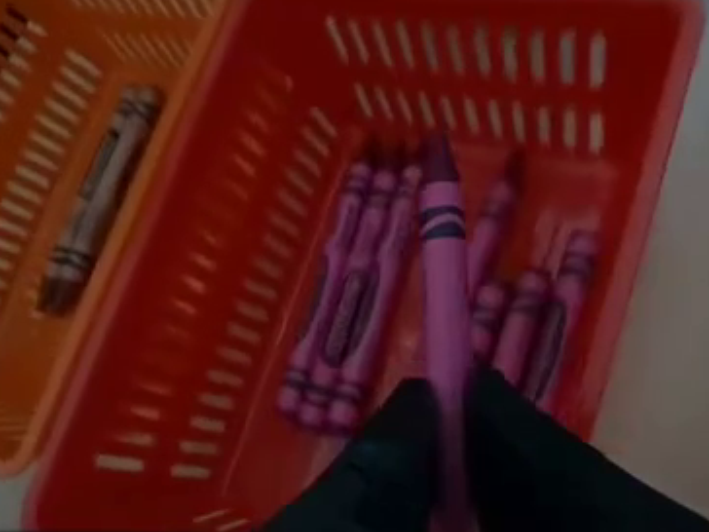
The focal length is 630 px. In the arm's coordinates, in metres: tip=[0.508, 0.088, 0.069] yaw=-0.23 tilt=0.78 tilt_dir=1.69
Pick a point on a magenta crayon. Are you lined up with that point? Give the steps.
Magenta crayon: at (355, 188)
Going straight down, the gripper lands at: (504, 447)
Gap right in the picture ≈ -0.037 m
Gap up in the picture ≈ 0.076 m
Picture right, in the arm's axes = (cos(yaw), sin(yaw)) = (cos(-0.23), sin(-0.23)) = (0.974, -0.228)
Picture up, in the arm's axes = (-sin(yaw), cos(yaw)) = (0.228, 0.974)
Move = gap right × picture right + gap up × picture up = -0.037 × (0.974, -0.228) + 0.076 × (0.228, 0.974) = (-0.019, 0.082) m
Target = tip + move = (0.508, 0.088) + (-0.019, 0.082) = (0.489, 0.170) m
Distance to move = √((-0.019)² + 0.082²) = 0.084 m
Lined up (within 0.02 m)? 0.084 ≥ 0.02, so no
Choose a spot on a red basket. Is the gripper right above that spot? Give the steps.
Red basket: at (538, 63)
Going straight down, the gripper lands at: (504, 447)
Gap right in the picture ≈ 0.020 m
Gap up in the picture ≈ 0.084 m
Picture right, in the arm's axes = (cos(yaw), sin(yaw)) = (cos(-0.23), sin(-0.23)) = (0.974, -0.228)
Picture up, in the arm's axes = (-sin(yaw), cos(yaw)) = (0.228, 0.974)
Move = gap right × picture right + gap up × picture up = 0.020 × (0.974, -0.228) + 0.084 × (0.228, 0.974) = (0.039, 0.077) m
Target = tip + move = (0.508, 0.088) + (0.039, 0.077) = (0.547, 0.165) m
Distance to move = √(0.039² + 0.077²) = 0.086 m
Lined up (within 0.02 m)? 0.086 ≥ 0.02, so no
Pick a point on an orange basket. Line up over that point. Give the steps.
Orange basket: at (82, 18)
Going straight down, the gripper lands at: (504, 447)
Gap right in the picture ≈ -0.132 m
Gap up in the picture ≈ 0.149 m
Picture right, in the arm's axes = (cos(yaw), sin(yaw)) = (cos(-0.23), sin(-0.23)) = (0.974, -0.228)
Picture up, in the arm's axes = (-sin(yaw), cos(yaw)) = (0.228, 0.974)
Move = gap right × picture right + gap up × picture up = -0.132 × (0.974, -0.228) + 0.149 × (0.228, 0.974) = (-0.095, 0.175) m
Target = tip + move = (0.508, 0.088) + (-0.095, 0.175) = (0.413, 0.263) m
Distance to move = √((-0.095)² + 0.175²) = 0.199 m
Lined up already (within 0.02 m)? 0.199 ≥ 0.02, so no
